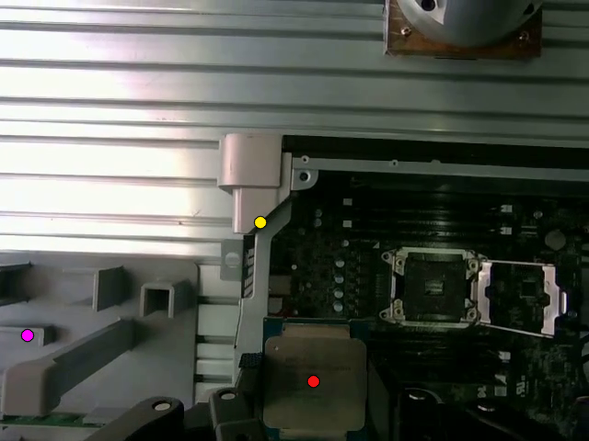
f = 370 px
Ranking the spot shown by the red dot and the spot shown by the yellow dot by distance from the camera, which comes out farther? the spot shown by the yellow dot
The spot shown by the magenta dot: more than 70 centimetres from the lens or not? no
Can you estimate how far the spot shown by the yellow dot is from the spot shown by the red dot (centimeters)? about 9.1 centimetres
